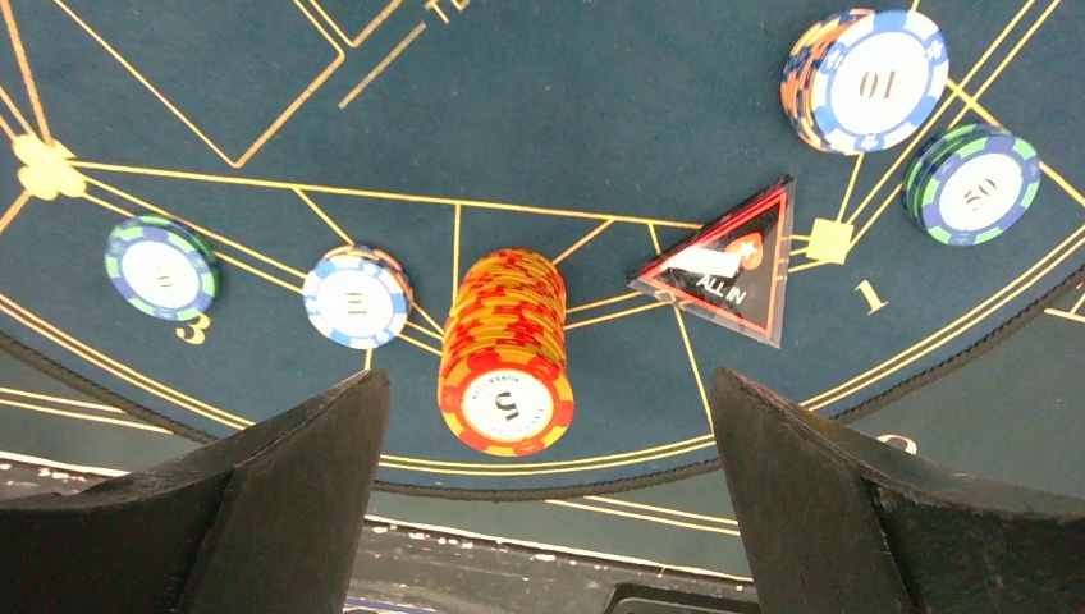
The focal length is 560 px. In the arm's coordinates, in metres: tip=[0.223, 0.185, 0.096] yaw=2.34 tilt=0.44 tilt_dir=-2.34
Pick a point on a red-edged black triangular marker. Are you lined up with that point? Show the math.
Red-edged black triangular marker: at (717, 274)
Going straight down, the gripper lands at: (546, 382)
Gap right in the image ≈ 0.064 m
Gap up in the image ≈ 0.016 m
Image right, in the arm's axes = (cos(yaw), sin(yaw)) = (cos(2.34), sin(2.34)) = (-0.696, 0.718)
Image up, in the arm's axes = (-sin(yaw), cos(yaw)) = (-0.718, -0.696)
Move = gap right × image right + gap up × image up = 0.064 × (-0.696, 0.718) + 0.016 × (-0.718, -0.696) = (-0.056, 0.035) m
New position = tip + move = (0.223, 0.185) + (-0.056, 0.035) = (0.167, 0.220) m
Distance to move = √((-0.056)² + 0.035²) = 0.066 m
Lined up (within 0.02 m)? 0.066 ≥ 0.02, so no
